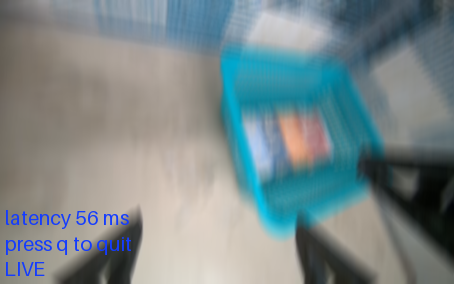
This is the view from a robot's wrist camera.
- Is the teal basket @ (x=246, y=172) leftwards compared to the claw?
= no
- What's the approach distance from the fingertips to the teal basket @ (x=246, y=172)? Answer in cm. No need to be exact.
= 10
